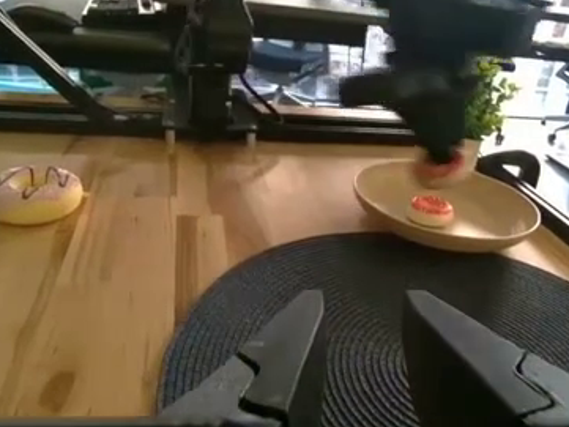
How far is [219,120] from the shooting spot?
2.311 ft

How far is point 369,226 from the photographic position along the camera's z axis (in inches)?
20.81

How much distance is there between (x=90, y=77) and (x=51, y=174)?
52.0cm

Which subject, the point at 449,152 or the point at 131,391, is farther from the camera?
the point at 449,152

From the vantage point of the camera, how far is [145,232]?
1.580 feet

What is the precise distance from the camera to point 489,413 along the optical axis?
0.06m

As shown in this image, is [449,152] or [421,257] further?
[421,257]

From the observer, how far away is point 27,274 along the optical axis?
1.343ft

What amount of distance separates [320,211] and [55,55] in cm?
65.1

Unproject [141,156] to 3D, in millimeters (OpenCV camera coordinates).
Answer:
(-173, -69, 641)

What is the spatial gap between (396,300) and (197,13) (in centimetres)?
44.3

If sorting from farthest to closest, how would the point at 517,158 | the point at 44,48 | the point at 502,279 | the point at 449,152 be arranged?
the point at 44,48, the point at 517,158, the point at 502,279, the point at 449,152

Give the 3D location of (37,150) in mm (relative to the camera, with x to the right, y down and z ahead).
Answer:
(-291, -74, 627)

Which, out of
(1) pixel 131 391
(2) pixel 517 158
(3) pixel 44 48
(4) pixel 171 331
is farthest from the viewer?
(3) pixel 44 48

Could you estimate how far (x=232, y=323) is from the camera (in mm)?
376

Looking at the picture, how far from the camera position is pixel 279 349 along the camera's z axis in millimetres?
76

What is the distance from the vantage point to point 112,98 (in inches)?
29.05

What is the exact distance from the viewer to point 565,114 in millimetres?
3599

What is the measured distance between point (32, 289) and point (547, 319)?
0.41 meters

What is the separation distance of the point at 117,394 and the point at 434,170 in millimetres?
280

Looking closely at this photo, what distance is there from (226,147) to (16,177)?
0.27 meters

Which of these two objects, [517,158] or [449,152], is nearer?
[449,152]

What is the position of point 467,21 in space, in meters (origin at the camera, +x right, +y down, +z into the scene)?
(0.128, -0.134, 0.349)
